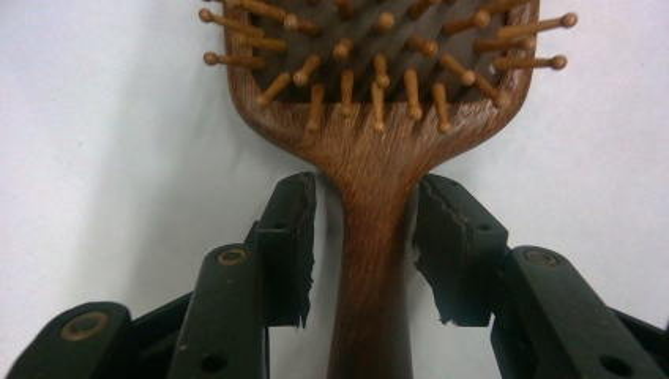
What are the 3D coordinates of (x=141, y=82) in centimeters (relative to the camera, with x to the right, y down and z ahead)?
(-6.2, -3.4, 10.9)

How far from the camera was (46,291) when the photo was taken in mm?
119

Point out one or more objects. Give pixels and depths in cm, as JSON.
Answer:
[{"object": "handle", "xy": [371, 261], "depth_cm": 8.5}]

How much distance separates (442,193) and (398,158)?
1.3cm

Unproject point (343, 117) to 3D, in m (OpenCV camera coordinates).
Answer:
(0.002, -0.017, 0.081)

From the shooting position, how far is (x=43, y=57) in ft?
0.36

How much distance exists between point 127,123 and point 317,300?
86 millimetres

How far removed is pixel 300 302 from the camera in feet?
0.24

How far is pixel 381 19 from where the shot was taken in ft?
0.24

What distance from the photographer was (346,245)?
0.09 m

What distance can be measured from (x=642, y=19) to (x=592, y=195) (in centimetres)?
5.2

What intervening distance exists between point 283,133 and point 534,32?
0.06 m

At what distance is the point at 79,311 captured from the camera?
0.06 meters

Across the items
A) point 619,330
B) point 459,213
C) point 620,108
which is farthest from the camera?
point 620,108

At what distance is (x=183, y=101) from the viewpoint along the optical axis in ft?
0.36

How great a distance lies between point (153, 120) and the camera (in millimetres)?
110

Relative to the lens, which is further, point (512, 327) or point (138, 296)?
point (138, 296)

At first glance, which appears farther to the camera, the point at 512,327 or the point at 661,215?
the point at 661,215
